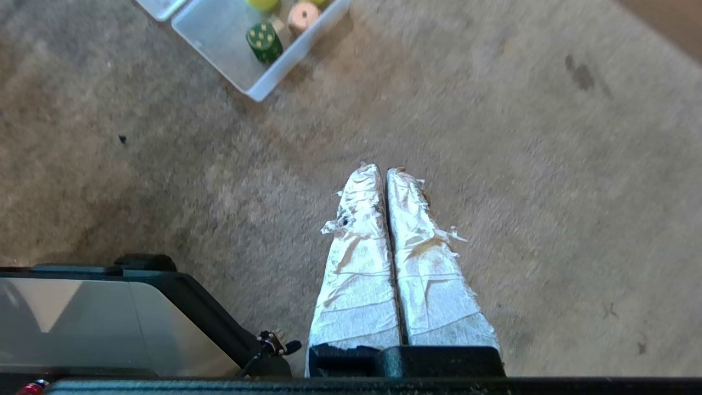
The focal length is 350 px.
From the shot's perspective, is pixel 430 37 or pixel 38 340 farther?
pixel 430 37

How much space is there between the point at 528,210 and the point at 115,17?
84.3 centimetres

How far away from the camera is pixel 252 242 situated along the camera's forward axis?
629 millimetres

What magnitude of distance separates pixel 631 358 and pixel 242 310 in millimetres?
701

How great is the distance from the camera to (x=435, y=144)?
641mm

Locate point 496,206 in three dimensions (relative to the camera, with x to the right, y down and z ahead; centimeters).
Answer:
(25.6, 1.0, 63.4)

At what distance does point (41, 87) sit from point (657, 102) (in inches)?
45.00

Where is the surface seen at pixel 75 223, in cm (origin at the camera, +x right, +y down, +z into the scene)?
(-49.9, 4.0, 63.1)

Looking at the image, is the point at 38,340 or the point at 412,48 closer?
the point at 38,340

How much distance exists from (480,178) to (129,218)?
63.4cm

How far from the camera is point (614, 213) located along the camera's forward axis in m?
0.641

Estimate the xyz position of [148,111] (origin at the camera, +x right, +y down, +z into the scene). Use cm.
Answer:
(-37.6, -16.4, 64.5)

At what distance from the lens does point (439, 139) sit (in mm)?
642

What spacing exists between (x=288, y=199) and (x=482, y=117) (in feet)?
1.254

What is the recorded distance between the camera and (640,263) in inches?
25.20

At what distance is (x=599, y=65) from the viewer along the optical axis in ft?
2.152

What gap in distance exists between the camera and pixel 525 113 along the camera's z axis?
0.647 m

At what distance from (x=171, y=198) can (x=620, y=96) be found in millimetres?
844

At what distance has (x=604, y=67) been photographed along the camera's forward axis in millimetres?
656

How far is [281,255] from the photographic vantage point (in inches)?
24.67

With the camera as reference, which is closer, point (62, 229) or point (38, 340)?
point (38, 340)
